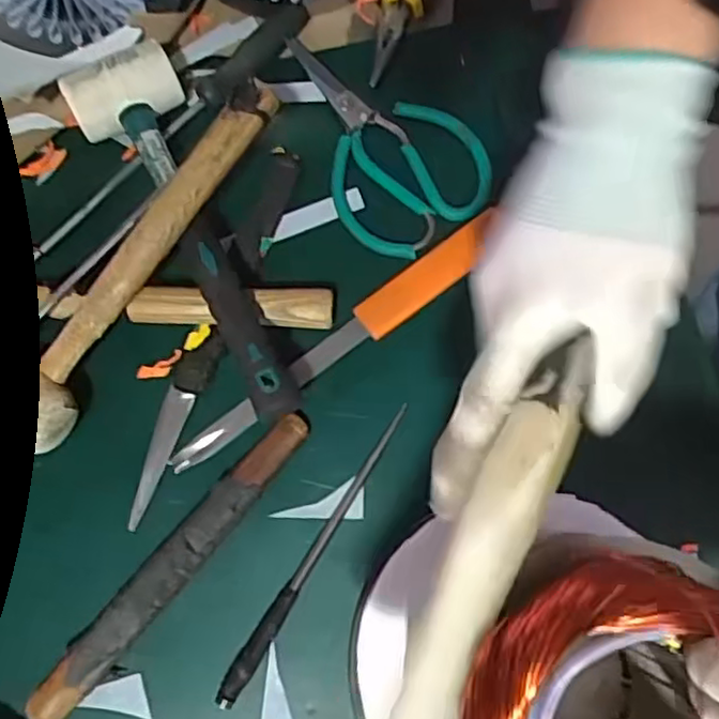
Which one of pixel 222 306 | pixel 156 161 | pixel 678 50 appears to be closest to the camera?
pixel 678 50

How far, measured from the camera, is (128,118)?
487 mm

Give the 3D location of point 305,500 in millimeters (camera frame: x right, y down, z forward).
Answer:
(-34, 89, 446)

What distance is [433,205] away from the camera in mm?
490

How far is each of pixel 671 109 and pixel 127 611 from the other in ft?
1.259

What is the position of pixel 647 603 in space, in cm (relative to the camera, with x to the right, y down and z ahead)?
(10.4, 8.8, 25.4)

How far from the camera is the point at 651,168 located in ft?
0.859

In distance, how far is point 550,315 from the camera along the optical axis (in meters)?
0.275

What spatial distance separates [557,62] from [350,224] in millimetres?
227

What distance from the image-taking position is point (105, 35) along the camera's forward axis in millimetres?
515

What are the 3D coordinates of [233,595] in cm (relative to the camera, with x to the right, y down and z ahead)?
(-7.8, 14.6, 43.6)

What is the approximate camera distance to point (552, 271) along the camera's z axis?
268 mm

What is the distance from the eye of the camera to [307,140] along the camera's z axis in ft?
1.663

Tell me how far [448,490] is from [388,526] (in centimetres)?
18.2

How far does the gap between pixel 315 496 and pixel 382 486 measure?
4.4cm

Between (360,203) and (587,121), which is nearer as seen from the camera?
(587,121)

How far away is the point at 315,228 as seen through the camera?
49.2 centimetres

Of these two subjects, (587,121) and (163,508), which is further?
(163,508)

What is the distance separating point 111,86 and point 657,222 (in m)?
0.376

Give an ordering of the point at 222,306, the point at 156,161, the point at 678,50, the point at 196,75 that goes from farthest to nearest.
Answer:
1. the point at 196,75
2. the point at 156,161
3. the point at 222,306
4. the point at 678,50

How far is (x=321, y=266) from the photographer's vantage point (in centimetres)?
48.5

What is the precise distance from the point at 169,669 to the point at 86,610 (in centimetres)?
6.4

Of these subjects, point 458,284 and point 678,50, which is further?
point 458,284
